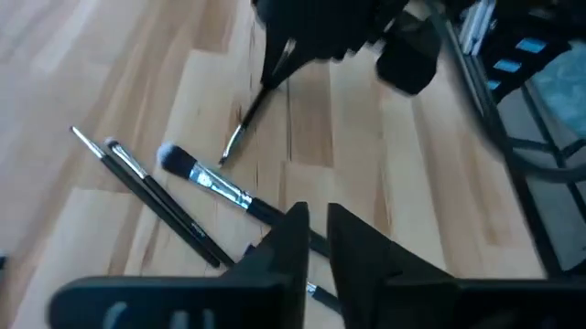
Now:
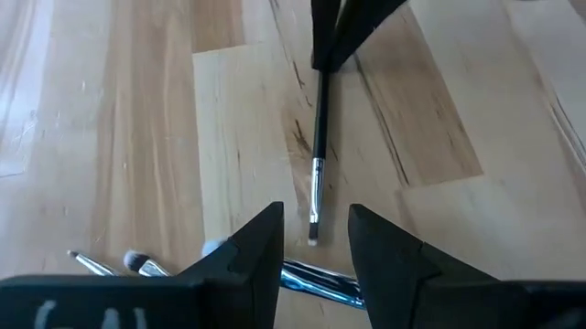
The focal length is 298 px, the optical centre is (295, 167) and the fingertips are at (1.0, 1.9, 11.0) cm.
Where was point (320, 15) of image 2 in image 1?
[270, 53]
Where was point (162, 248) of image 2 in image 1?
[131, 143]
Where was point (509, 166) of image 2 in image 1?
[348, 169]
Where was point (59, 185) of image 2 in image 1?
[73, 88]
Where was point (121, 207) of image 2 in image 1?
[112, 113]
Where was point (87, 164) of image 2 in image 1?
[98, 82]
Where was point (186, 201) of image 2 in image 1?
[156, 123]
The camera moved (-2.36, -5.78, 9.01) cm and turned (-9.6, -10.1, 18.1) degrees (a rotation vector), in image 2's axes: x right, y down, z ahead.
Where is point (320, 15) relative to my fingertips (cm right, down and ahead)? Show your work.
Same point in image 1: (270, 53)
Lens distortion: small
Corrected for the turn = (270, 53) rotated by (9.6, 10.1, -18.1) degrees = (277, 0)
Shift in x = 277 - 320 = -43 px
Pixels from centre = 277 - 295 = -18 px
Depth = (focal length * move right - pixels from centre * move ahead) / shift = (298 * (-2.36) - (-18) * 9.01) / (-43) = (-703.28 - (-162.18)) / (-43) = -541.1 / (-43) = 12.6 cm
Right of the camera = (x - centre x) * depth / focal length = (320 - 295) * 12.6 / 298 = 1.1 cm
Down from the camera = (y - centre y) * depth / focal length = (15 - 167) * 12.6 / 298 = -6.4 cm
From the fingertips = (right, down, depth) - fingertips = (1.1, -6.4, 12.6) - (1.0, 1.9, 11.0) = (0.1, -8.3, 1.6) cm
Would the fingertips close on that exact spot? no
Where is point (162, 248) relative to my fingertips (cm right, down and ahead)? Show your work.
Same point in image 1: (131, 143)
Lens distortion: small
Corrected for the turn = (131, 143) rotated by (9.6, 10.1, -18.1) degrees = (185, 138)
Shift in y = 138 - 248 = -110 px
Pixels from centre = 138 - 167 = -29 px
Depth = (focal length * move down - pixels from centre * move ahead) / shift = (298 * (-5.78) - (-29) * 9.01) / (-110) = (-1722.44 - (-261.29)) / (-110) = -1461.15 / (-110) = 13.3 cm
Right of the camera = (x - centre x) * depth / focal length = (162 - 295) * 13.3 / 298 = -5.9 cm
Down from the camera = (y - centre y) * depth / focal length = (248 - 167) * 13.3 / 298 = 3.6 cm
From the fingertips = (right, down, depth) - fingertips = (-5.9, 3.6, 13.3) - (1.0, 1.9, 11.0) = (-6.9, 1.7, 2.3) cm
Would the fingertips close on that exact spot? no
